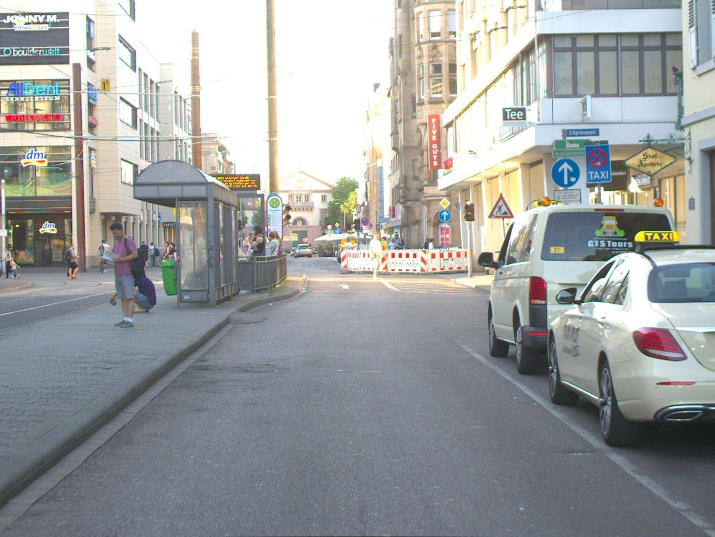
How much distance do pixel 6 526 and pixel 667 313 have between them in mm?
5031

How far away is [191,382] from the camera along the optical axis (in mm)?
16496

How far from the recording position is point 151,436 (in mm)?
12155

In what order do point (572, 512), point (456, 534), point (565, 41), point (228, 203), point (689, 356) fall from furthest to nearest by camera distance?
point (565, 41) > point (228, 203) > point (689, 356) > point (572, 512) > point (456, 534)

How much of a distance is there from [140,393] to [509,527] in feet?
21.9

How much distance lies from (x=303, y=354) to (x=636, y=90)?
86.4 feet

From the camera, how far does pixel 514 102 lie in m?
56.2

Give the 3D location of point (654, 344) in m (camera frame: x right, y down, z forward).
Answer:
(2.07, 0.53, 10.69)

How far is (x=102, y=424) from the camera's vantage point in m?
12.0

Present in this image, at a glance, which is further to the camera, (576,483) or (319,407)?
(319,407)

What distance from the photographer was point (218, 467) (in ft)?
34.3

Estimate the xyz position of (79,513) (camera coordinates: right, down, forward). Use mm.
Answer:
(-1582, 1383, 8703)

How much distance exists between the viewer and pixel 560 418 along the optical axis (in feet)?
43.7

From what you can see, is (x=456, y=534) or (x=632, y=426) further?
(x=632, y=426)

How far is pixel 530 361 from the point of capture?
1771cm

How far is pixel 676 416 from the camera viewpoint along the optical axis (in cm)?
1059

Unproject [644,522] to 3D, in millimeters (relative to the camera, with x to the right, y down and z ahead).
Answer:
(1583, 1392, 8459)

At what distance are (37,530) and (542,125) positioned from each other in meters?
38.7

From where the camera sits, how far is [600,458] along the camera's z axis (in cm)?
1104

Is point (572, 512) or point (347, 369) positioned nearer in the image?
point (572, 512)

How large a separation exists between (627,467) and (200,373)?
27.0 feet

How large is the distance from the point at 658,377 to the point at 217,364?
30.6 feet

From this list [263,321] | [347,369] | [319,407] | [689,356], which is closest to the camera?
[689,356]
